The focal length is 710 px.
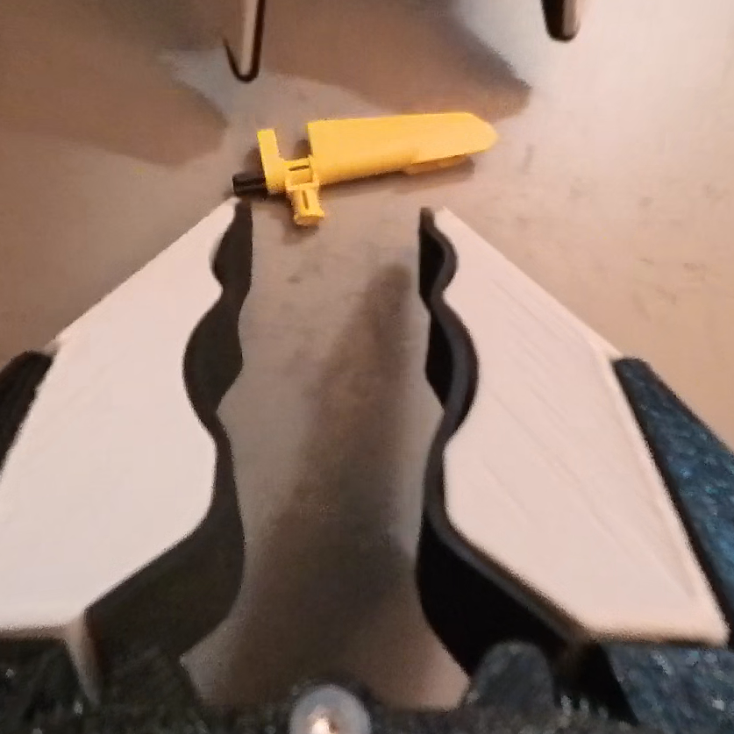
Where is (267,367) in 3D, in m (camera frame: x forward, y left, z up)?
(0.157, 0.022, 0.001)

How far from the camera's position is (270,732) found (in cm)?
5.5

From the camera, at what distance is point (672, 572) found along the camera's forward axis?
7.1 cm

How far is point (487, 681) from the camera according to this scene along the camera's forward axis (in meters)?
0.062

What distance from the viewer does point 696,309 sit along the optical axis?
167mm

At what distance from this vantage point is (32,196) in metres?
0.158

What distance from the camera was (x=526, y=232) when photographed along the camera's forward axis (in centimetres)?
16.6

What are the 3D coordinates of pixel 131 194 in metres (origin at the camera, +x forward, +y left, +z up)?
(0.160, 0.055, 0.042)

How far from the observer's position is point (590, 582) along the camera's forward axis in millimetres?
70

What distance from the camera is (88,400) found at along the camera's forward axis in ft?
0.284

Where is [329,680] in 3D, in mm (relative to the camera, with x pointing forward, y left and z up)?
(149, 8, -60)

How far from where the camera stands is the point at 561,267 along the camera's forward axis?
0.166 metres
